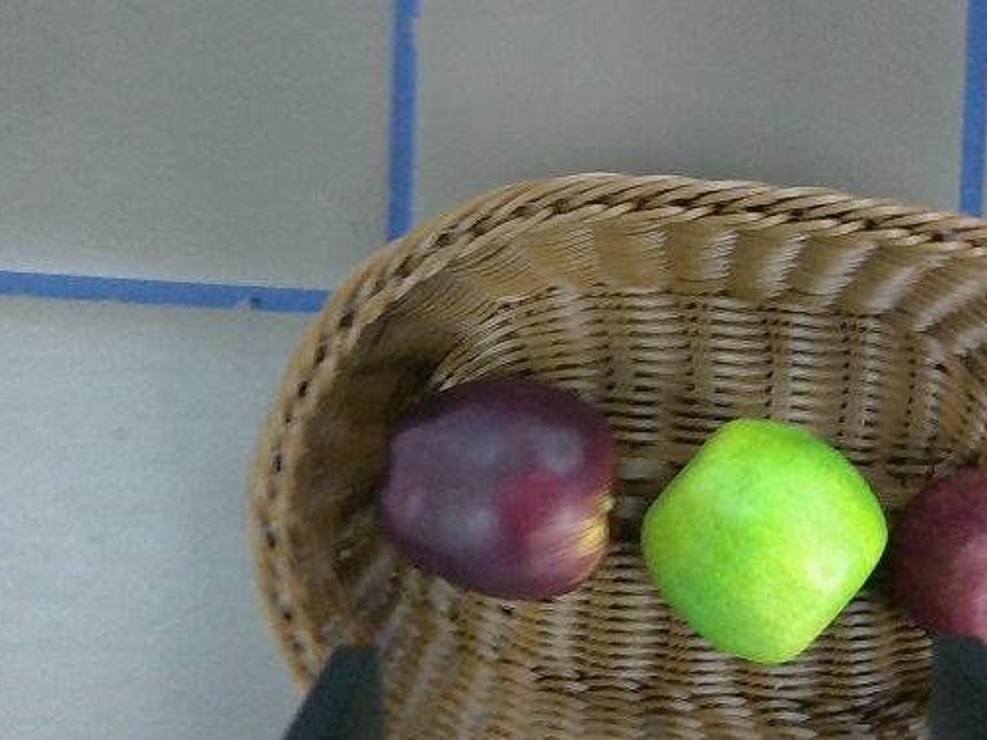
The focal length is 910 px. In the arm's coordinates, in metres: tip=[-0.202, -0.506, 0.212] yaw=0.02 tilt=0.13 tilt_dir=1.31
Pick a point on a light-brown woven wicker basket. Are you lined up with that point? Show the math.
Light-brown woven wicker basket: at (937, 341)
Spot straight below the gripper: (606, 517)
Error right in the image ≈ 0.139 m
Error up in the image ≈ 0.056 m
Image right, in the arm's axes = (cos(yaw), sin(yaw)) = (cos(0.02), sin(0.02)) = (1.000, 0.020)
Image up, in the arm's axes = (-sin(yaw), cos(yaw)) = (-0.020, 1.000)
Move = error right × image right + error up × image up = 0.139 × (1.000, 0.020) + 0.056 × (-0.020, 1.000) = (0.138, 0.059) m
Target = tip + move = (-0.202, -0.506) + (0.138, 0.059) = (-0.064, -0.447) m
Distance to move = √(0.138² + 0.059²) = 0.150 m
Lined up (within 0.02 m)? 0.150 ≥ 0.02, so no
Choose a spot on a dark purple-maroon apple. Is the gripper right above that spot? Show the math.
Dark purple-maroon apple: at (499, 464)
Spot straight below the gripper: (606, 517)
Error right in the image ≈ -0.035 m
Error up in the image ≈ 0.020 m
Image right, in the arm's axes = (cos(yaw), sin(yaw)) = (cos(0.02), sin(0.02)) = (1.000, 0.020)
Image up, in the arm's axes = (-sin(yaw), cos(yaw)) = (-0.020, 1.000)
Move = error right × image right + error up × image up = -0.035 × (1.000, 0.020) + 0.020 × (-0.020, 1.000) = (-0.035, 0.019) m
Target = tip + move = (-0.202, -0.506) + (-0.035, 0.019) = (-0.237, -0.487) m
Distance to move = √((-0.035)² + 0.019²) = 0.040 m
Lined up (within 0.02 m)? 0.040 ≥ 0.02, so no
